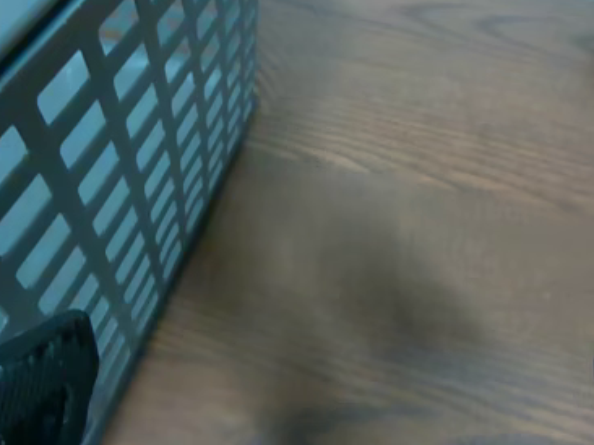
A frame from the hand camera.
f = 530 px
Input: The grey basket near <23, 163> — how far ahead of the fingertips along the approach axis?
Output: Roughly 6.7 cm
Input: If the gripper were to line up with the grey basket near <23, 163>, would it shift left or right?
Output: Left
